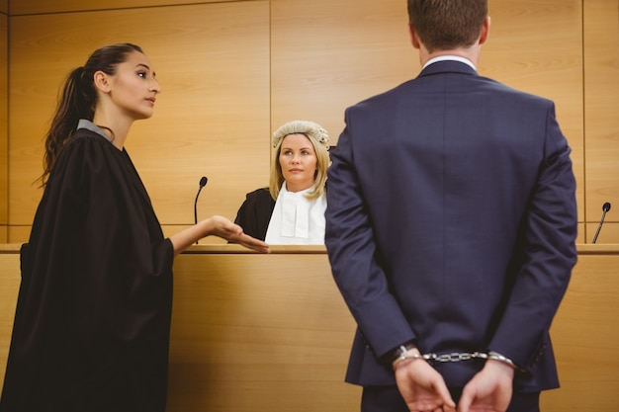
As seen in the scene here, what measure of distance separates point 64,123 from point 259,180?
2.57 meters

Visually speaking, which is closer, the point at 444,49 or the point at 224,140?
the point at 444,49

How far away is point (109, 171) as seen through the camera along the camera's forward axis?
1.92 m

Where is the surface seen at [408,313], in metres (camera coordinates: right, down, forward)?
(0.19, 0.21, 1.29)

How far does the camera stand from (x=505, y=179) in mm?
1245

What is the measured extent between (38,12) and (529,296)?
4.84 m

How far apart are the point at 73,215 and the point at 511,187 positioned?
3.95 ft

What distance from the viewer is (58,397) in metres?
1.81

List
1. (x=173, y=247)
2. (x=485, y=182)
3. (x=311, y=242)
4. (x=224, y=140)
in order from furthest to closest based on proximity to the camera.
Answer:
(x=224, y=140) → (x=311, y=242) → (x=173, y=247) → (x=485, y=182)

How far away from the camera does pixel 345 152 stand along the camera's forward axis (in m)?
1.34

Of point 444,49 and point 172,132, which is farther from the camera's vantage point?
point 172,132

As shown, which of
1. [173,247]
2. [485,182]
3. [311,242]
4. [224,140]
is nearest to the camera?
[485,182]

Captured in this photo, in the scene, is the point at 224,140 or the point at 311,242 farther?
the point at 224,140

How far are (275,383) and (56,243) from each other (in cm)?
80

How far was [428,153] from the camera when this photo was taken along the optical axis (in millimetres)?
1263

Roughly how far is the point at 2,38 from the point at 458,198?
4742 millimetres

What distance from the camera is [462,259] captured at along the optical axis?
1250mm

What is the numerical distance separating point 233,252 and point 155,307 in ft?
1.28

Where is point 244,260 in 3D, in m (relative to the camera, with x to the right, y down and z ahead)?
(-0.21, 0.18, 2.19)

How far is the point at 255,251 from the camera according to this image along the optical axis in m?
2.18

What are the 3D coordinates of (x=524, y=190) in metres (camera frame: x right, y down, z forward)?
(0.40, -0.03, 1.26)

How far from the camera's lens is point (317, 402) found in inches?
82.7

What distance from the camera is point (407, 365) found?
123cm
